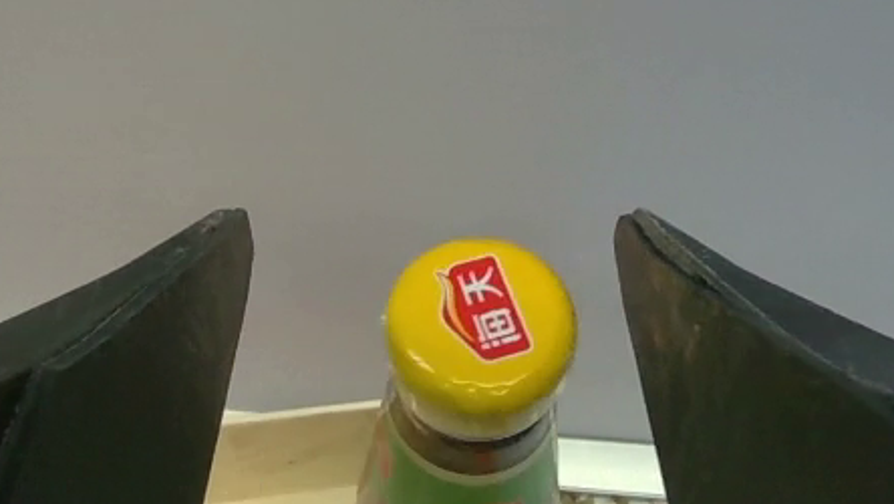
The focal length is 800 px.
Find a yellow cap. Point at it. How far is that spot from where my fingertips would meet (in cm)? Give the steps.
Where the fingertips would meet: at (429, 230), depth ~ 14.9 cm
Yellow cap: at (482, 323), depth ~ 12.9 cm
Ahead = object depth - fingertip depth = 12.9 - 14.9 = -2.0 cm
Right of the fingertips ~ 0.9 cm
Down from the fingertips ~ 1.3 cm
Total distance = sqrt(ahead**2 + right**2 + down**2) = sqrt((-2.0)**2 + 0.9**2 + 1.3**2) = 2.5 cm
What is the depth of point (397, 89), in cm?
22.9
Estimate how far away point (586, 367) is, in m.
0.302
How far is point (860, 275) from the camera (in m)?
0.268
